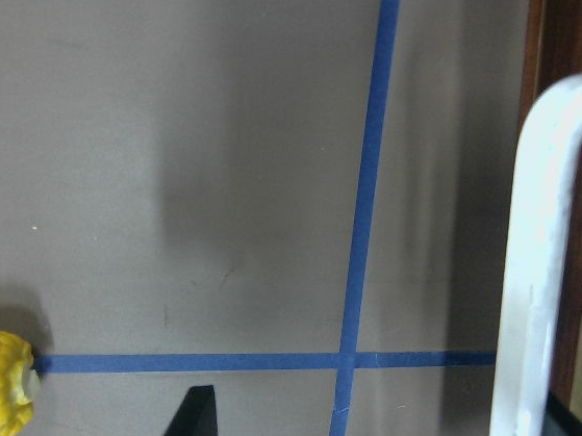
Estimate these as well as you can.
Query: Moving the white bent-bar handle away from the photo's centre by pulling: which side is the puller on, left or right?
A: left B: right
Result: B
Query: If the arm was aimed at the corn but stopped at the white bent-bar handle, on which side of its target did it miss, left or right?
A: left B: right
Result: B
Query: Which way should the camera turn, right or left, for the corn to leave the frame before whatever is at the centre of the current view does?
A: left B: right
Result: B
